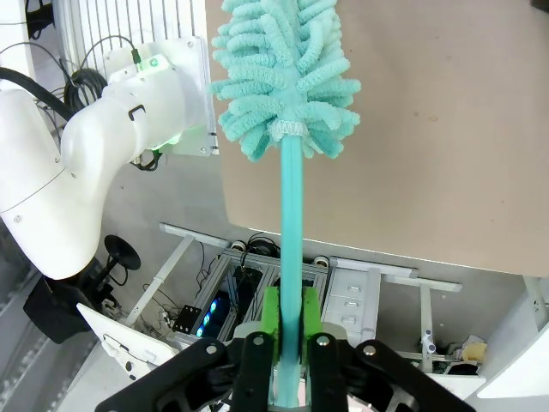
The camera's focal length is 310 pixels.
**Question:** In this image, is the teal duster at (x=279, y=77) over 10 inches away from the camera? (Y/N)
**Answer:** N

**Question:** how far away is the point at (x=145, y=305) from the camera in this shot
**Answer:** 53.3 inches

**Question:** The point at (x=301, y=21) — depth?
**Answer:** 5.3 inches

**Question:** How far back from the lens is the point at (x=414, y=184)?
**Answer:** 14.9 inches

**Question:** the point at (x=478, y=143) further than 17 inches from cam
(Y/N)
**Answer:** N

